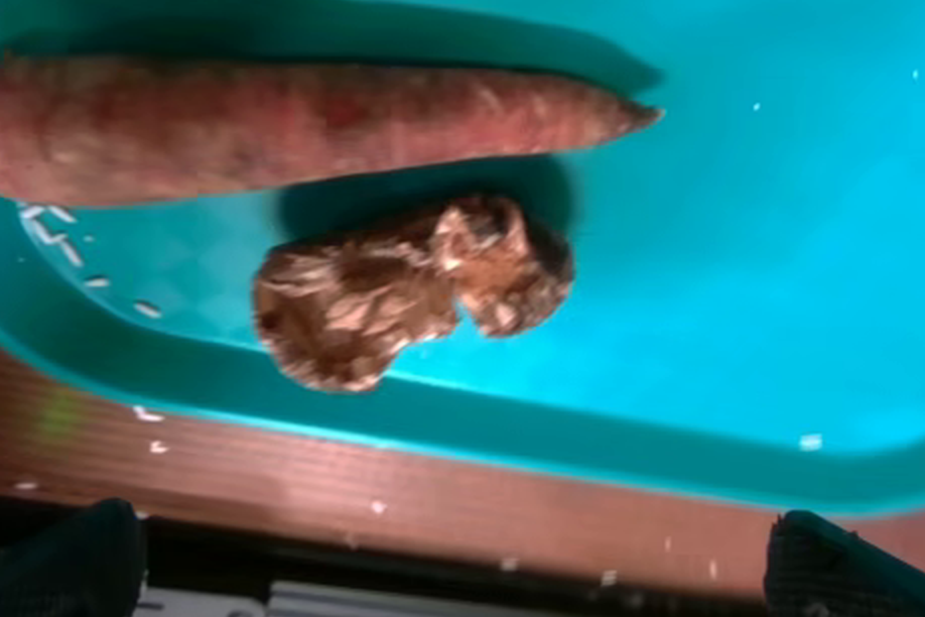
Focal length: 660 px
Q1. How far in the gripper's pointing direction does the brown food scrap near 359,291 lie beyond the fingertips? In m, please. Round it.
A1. ~0.05 m.

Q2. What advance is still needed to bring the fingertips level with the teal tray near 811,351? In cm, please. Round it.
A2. ~9 cm.

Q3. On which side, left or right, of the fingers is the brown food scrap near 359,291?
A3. Left.

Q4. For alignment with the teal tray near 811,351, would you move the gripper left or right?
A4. Right.

